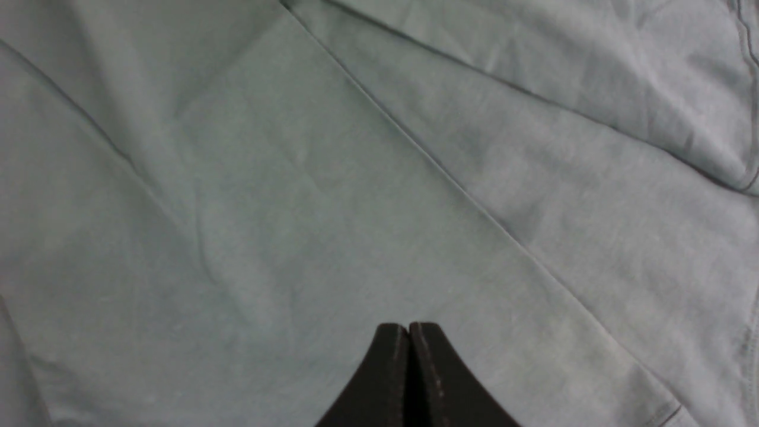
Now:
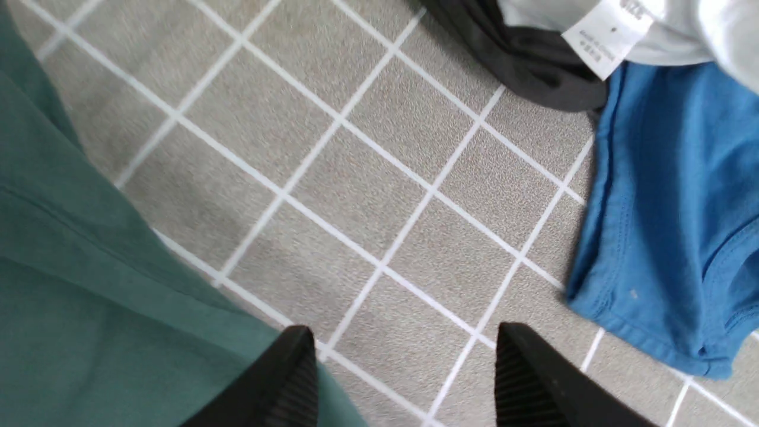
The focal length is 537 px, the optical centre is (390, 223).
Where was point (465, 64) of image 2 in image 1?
out of view
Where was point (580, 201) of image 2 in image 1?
out of view
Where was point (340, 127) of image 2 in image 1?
out of view
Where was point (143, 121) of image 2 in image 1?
out of view
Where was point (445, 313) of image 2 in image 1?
out of view
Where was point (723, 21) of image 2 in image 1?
out of view
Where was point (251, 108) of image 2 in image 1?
out of view
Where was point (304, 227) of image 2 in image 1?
out of view
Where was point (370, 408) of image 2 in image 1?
out of view
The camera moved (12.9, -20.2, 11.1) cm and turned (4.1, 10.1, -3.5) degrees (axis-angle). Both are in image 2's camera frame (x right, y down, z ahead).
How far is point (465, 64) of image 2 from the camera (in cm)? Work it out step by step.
Same point in image 1: out of view, so can't triangulate
Estimated depth ≈ 22.3 cm
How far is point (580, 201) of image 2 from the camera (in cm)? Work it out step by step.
Same point in image 1: out of view, so can't triangulate
Estimated depth ≈ 23.1 cm
